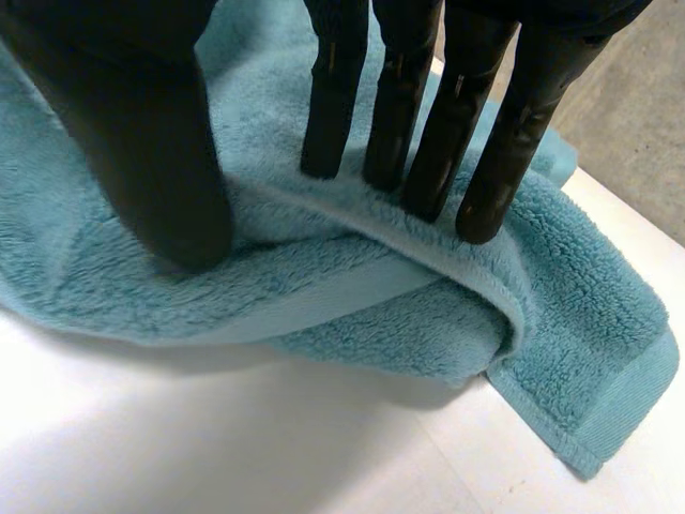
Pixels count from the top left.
Looking through the camera, the point at <36, 358> is about 206 mm away.
The point at <457, 421> lies at roughly 247 mm from the camera.
The estimated distance from the point at <88, 324> to the point at <610, 49> is 655 mm.
The estimated depth of the point at <610, 49> from the camera is 542 mm.
The point at <135, 431> sits 199 mm from the camera.
The point at <201, 490> lies at roughly 191 mm from the camera.
From the point at <135, 431> to the point at <457, 421> it is 174 mm.
